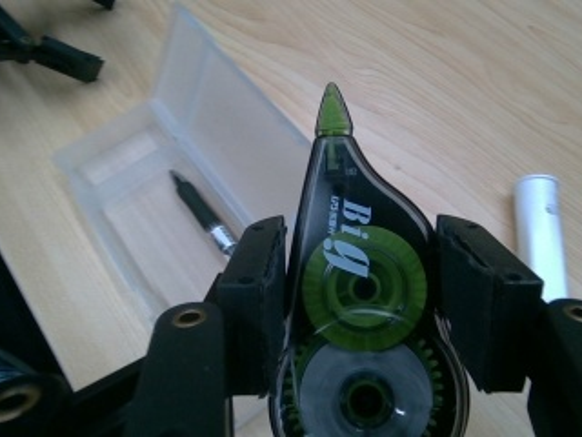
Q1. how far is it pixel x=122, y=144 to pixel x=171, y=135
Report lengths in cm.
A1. Roughly 3.5cm.

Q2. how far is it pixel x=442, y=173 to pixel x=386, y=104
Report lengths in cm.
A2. Roughly 6.9cm.

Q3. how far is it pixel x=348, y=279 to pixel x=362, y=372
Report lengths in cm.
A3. Roughly 2.1cm.

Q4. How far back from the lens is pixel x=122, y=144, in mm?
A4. Depth: 291mm.

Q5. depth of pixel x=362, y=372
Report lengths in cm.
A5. Pixel x=362, y=372 sits about 8.7cm away.

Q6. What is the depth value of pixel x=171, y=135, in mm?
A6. About 290mm.

